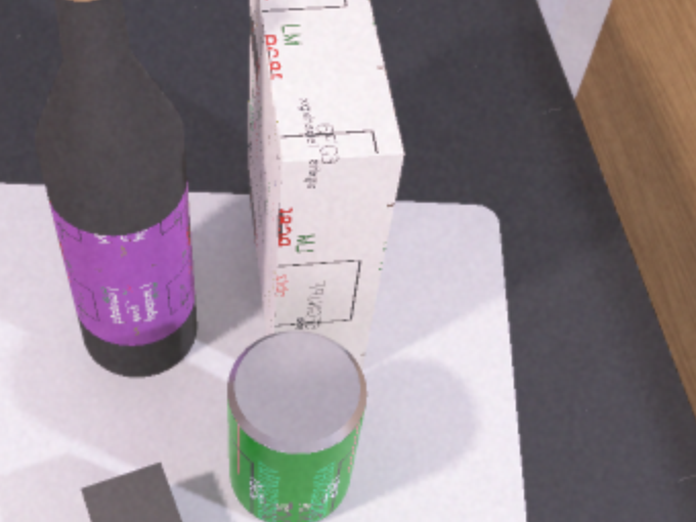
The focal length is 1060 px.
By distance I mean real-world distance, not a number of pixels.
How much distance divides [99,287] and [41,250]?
0.152 m

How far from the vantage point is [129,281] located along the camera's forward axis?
58.1 centimetres

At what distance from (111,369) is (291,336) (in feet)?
0.520

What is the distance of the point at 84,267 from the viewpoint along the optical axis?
576mm

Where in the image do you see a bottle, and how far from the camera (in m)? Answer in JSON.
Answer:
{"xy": [115, 170], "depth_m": 0.513}

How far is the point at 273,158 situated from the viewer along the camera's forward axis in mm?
552

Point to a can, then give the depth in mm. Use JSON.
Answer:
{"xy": [293, 426], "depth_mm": 535}

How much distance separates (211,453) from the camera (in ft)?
2.103

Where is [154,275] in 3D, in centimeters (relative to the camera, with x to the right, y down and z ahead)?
(-10.8, 0.8, 58.6)

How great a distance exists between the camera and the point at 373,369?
0.686 meters

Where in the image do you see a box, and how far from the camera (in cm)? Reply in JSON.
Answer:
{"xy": [318, 140], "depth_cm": 51.6}

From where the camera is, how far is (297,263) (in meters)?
0.576

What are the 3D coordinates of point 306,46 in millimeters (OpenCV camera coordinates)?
(-22, -110, 553)

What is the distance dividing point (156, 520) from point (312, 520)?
97 millimetres

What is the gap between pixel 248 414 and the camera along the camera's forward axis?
1.761 feet

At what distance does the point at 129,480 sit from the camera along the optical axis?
57.6cm
